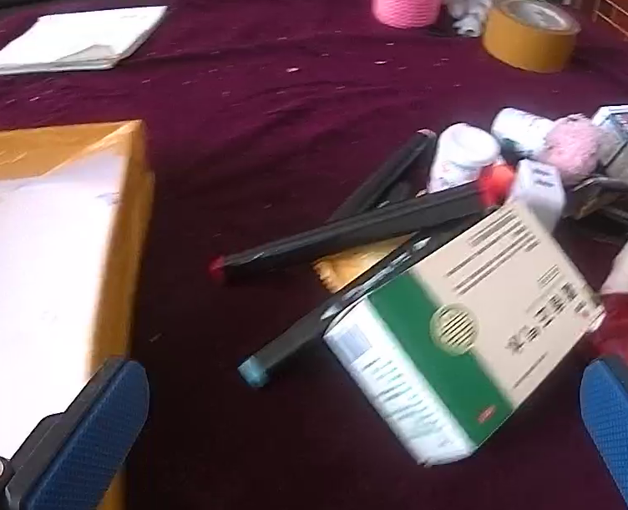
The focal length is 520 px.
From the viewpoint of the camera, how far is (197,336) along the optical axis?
0.241 meters

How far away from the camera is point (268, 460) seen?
19.7 cm

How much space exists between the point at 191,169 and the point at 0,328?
0.166 m

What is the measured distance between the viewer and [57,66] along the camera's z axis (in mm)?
450

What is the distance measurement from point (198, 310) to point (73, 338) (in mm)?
65

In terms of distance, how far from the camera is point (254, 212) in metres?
0.307

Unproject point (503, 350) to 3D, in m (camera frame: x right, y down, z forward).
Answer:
(0.072, 0.038, 0.186)

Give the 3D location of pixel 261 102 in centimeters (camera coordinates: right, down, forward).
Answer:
(-4.4, -12.4, 40.6)

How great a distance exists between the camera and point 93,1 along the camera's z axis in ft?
2.029

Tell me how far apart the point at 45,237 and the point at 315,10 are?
1.445 feet

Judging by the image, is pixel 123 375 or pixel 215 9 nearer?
pixel 123 375

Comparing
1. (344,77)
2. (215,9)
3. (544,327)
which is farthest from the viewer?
(215,9)

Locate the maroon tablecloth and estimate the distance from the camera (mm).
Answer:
(323, 501), 184 mm

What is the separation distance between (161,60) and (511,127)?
1.105ft

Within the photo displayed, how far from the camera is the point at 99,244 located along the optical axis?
0.915ft

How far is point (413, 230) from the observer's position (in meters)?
0.265

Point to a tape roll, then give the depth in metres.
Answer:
(529,31), 0.458 metres

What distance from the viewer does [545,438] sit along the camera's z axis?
0.200 metres

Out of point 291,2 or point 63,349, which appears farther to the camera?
point 291,2
